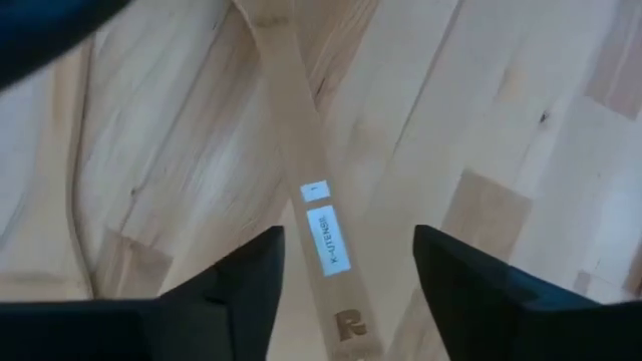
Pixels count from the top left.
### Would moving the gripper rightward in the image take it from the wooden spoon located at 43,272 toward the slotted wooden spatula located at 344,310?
yes

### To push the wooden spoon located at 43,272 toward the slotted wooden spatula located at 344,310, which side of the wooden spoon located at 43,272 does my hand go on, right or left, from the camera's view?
left

